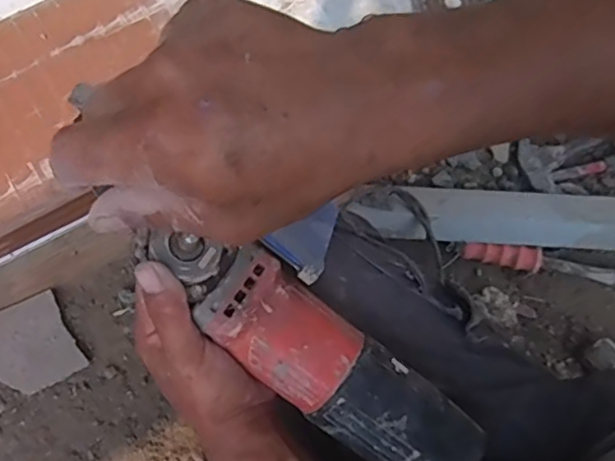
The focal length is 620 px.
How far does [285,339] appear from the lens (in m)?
0.364

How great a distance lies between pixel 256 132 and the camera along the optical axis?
0.202m

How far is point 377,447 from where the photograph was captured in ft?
1.226

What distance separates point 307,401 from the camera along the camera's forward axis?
0.370m

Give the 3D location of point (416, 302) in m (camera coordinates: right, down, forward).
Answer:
(0.075, 0.052, 0.453)

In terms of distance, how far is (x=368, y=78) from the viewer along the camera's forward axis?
217 millimetres

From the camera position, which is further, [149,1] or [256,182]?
[149,1]

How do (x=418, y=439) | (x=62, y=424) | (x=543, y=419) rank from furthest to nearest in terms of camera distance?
(x=62, y=424) > (x=543, y=419) > (x=418, y=439)

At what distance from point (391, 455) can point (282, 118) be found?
0.248m

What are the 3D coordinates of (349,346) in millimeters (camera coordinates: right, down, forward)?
(24, 70, 377)

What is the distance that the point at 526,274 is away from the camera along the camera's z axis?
0.794 metres

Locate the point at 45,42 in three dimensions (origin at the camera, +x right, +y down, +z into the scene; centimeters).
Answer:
(-29.8, -21.4, 67.8)

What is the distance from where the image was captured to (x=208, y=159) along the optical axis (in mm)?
201

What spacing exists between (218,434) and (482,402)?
18.5 centimetres

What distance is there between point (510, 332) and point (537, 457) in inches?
14.00

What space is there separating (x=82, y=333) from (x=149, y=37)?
35.4 centimetres

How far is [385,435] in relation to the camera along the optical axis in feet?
1.221

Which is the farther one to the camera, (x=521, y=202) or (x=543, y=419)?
(x=521, y=202)

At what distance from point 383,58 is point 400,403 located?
0.741ft

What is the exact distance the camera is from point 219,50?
0.679 ft

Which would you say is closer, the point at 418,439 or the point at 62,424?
the point at 418,439

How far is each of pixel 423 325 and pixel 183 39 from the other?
29.9 cm

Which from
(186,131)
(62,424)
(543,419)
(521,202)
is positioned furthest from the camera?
(521,202)
